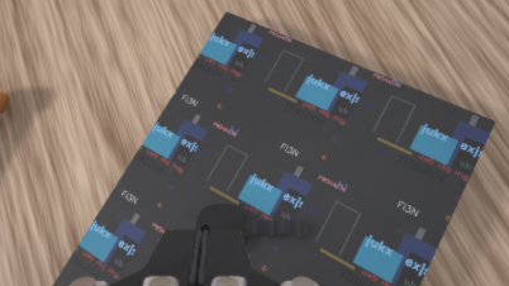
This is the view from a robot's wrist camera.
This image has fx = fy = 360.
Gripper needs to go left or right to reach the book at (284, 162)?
Right
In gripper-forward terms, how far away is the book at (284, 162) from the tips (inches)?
About 2.7 inches
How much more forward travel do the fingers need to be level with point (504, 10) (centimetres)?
About 10.1 centimetres
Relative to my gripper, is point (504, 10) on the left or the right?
Right
